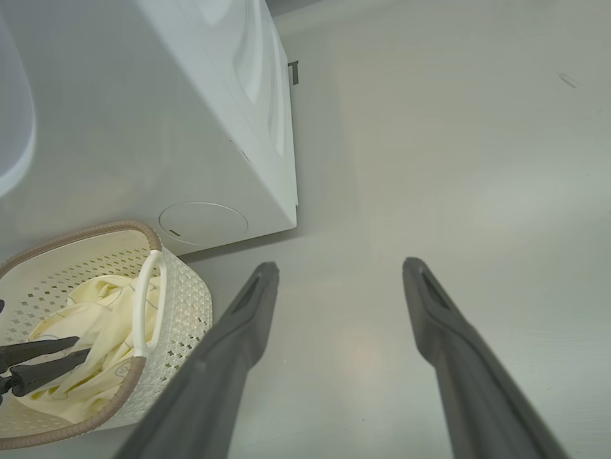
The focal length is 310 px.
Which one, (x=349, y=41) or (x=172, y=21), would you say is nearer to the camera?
(x=172, y=21)

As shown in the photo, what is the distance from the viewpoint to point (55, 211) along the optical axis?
0.40 metres

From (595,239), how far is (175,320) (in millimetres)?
516

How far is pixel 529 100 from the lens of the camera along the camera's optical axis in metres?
0.49

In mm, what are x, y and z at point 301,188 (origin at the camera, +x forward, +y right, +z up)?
(548, -6, 70)

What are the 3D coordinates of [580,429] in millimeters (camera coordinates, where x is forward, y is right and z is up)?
(263, 275, -201)

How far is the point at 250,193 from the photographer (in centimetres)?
39.7

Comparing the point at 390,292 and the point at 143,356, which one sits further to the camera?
the point at 390,292

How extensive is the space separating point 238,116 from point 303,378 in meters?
0.32

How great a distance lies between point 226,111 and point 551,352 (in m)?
0.43

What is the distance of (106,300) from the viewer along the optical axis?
1.441ft

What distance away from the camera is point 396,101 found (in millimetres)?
583

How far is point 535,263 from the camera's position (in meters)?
0.36

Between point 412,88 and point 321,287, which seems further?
point 412,88

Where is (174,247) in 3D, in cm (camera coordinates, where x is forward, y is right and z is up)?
(48.2, -19.1, -2.7)

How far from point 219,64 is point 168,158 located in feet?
0.36

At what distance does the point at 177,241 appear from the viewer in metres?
0.47

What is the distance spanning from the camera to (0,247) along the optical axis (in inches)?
17.89

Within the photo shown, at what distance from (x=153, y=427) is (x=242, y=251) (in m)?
0.47

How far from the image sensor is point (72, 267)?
47.2cm

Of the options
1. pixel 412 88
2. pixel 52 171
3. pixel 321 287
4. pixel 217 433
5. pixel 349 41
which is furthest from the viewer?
pixel 349 41

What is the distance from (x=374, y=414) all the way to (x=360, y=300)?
0.454 ft

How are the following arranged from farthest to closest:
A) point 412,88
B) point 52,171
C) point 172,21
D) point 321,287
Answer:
point 412,88, point 321,287, point 52,171, point 172,21
